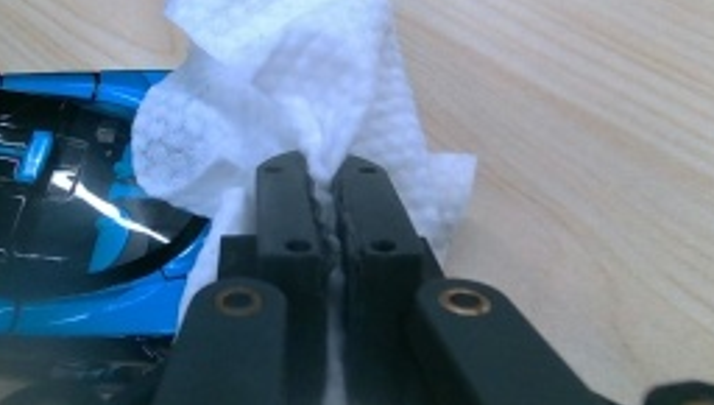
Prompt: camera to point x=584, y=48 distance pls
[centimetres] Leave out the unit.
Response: 16.7

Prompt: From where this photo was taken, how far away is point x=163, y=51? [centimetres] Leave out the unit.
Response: 16.5

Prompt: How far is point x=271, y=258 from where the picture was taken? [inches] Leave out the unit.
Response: 2.8

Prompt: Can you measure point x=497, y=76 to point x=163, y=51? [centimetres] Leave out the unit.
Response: 9.1

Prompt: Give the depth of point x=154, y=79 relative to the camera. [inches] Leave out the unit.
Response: 4.7

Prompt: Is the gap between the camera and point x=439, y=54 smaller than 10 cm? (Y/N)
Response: N

